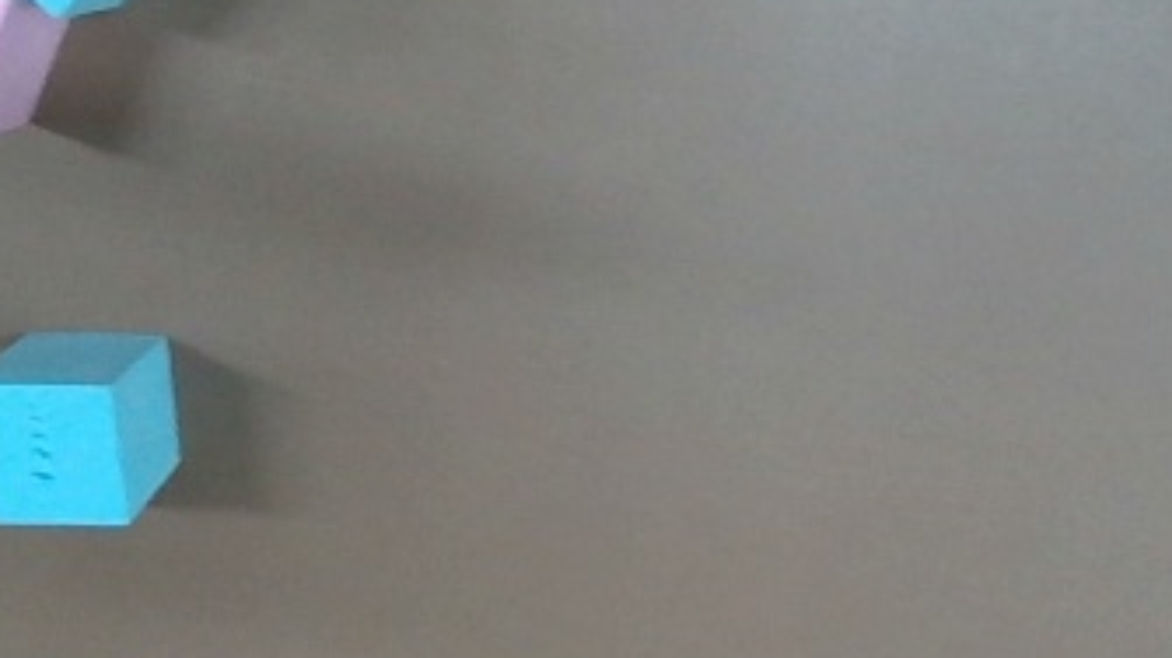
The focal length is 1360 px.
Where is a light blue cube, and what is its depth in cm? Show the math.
Pixel: (71, 411)
Edges: (71, 334), (71, 523)
Apparent size = 523 − 334 = 189 px
Real size ≈ 7.8 cm
Distance from the camera = focal length × real size / apparent size = 1360 × 7.8 / 189 = 56.1 cm
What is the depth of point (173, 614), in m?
0.610
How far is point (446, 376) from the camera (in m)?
0.575
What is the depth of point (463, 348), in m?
0.571
